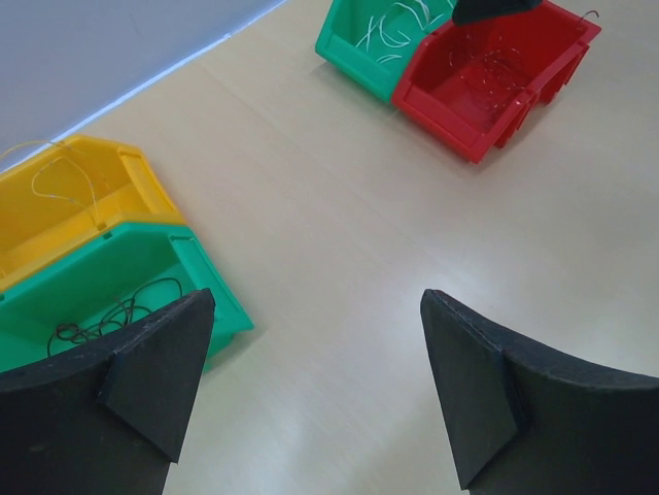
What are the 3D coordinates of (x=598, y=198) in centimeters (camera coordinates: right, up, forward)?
(26.6, 5.5, 39.9)

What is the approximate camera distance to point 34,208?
1.272 ft

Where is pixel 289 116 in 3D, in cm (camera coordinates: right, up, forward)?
(-5.0, 16.0, 47.1)

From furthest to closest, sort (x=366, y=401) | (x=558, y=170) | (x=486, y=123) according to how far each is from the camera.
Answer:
(x=486, y=123)
(x=558, y=170)
(x=366, y=401)

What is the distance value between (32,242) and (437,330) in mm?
439

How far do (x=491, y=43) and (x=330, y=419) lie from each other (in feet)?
1.437

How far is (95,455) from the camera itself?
0.252 feet

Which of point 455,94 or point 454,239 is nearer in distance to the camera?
point 454,239

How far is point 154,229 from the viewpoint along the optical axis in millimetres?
343

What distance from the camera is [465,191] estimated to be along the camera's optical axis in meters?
0.412

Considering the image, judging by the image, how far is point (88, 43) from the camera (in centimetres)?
43.8

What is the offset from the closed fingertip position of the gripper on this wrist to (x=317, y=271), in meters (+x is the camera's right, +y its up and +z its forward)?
(-0.008, -0.001, 0.233)

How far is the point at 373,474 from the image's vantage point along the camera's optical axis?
0.306 metres

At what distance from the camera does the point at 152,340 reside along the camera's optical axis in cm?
10.1

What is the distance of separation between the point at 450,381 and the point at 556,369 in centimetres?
4.8

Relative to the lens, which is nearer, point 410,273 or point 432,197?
point 410,273

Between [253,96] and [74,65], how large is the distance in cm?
19.7

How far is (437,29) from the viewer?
40.0cm

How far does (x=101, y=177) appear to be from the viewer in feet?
1.335

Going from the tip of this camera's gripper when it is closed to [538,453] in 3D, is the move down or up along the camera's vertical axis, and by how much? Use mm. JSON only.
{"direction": "down", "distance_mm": 18}

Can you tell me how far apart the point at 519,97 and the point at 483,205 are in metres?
0.104

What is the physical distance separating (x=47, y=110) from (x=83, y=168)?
131mm

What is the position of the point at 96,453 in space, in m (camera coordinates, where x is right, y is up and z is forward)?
(-0.046, -0.039, 0.077)

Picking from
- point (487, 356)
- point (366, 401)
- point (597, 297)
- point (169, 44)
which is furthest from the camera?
point (169, 44)

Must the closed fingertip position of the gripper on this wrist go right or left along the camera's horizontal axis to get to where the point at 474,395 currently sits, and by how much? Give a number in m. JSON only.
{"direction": "right", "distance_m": 0.041}

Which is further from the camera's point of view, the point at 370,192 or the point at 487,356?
the point at 370,192

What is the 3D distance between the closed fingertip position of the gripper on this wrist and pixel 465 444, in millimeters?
69
